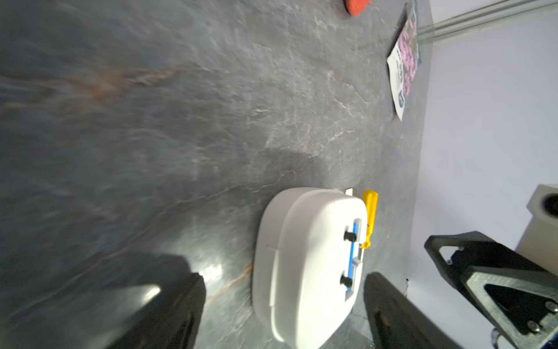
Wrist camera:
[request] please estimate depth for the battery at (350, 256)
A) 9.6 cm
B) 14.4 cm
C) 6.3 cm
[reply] B
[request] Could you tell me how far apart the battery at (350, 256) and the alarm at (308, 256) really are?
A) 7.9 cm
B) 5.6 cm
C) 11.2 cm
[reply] B
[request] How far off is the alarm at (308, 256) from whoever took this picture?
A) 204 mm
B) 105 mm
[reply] B
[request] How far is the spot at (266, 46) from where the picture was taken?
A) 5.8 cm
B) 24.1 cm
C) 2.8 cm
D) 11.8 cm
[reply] D
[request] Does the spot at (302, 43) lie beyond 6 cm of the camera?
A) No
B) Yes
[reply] B
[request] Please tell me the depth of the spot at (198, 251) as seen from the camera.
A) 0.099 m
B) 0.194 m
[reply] A
